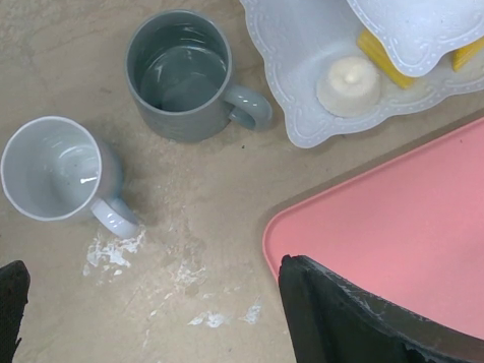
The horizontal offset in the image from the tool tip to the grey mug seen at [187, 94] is 1.2 cm to the right.
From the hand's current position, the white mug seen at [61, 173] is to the left.
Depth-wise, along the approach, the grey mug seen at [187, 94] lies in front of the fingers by 28.5 cm.
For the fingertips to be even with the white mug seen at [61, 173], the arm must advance 23.1 cm.
